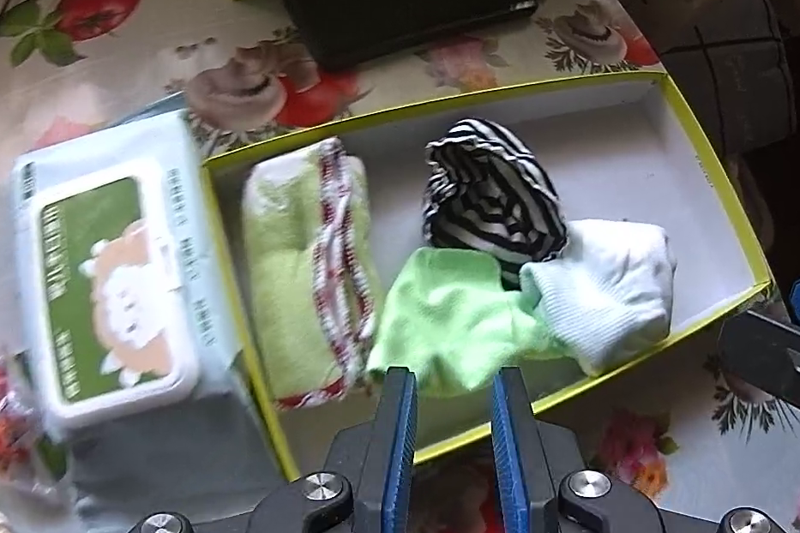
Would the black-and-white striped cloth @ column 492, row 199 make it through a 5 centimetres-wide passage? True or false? false
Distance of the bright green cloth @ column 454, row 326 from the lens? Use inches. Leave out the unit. 9.0
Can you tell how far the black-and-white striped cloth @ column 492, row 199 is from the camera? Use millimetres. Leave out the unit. 251
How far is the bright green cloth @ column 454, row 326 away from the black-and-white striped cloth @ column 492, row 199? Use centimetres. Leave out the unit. 6.5
